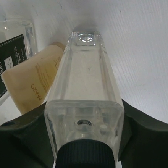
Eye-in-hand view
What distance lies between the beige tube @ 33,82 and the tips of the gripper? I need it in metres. 0.052 m.
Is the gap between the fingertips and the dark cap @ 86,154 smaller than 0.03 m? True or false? False.
